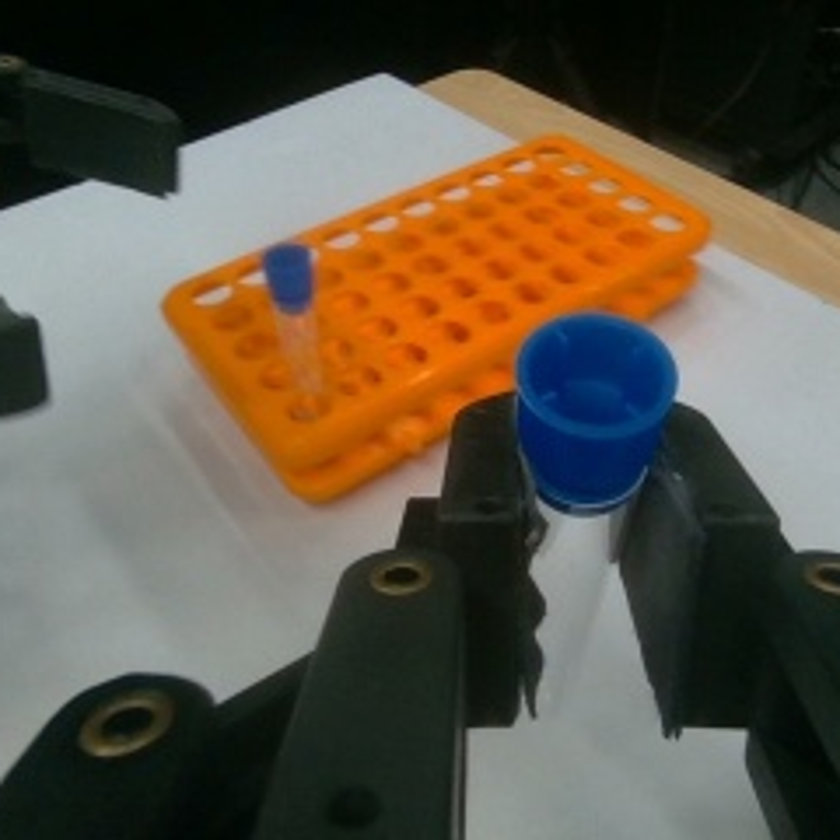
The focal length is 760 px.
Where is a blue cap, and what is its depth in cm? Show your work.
Location: (596, 407)
Endpoints: (596, 313), (596, 512)
Apparent span = 512 − 313 = 199 px
True span ≈ 2.0 cm
Depth = focal length × true span ÷ apparent span = 760 × 2.0 ÷ 199 = 7.6 cm
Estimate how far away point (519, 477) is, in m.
0.073
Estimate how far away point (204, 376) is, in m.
0.323
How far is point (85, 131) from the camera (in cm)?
20.6
